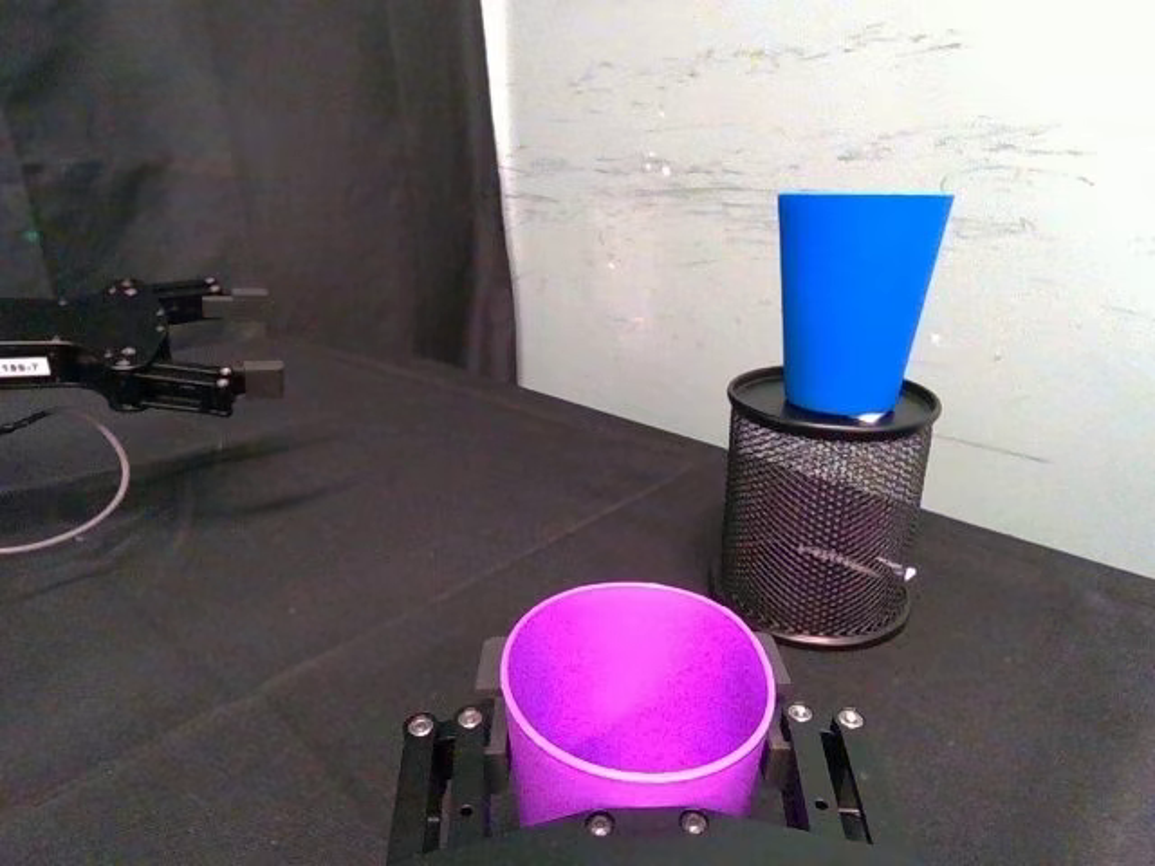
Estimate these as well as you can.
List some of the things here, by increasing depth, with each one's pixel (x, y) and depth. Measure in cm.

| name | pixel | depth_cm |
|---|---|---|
| blue plastic cup | [858, 269] | 25.3 |
| black mesh pencil holder | [822, 511] | 27.7 |

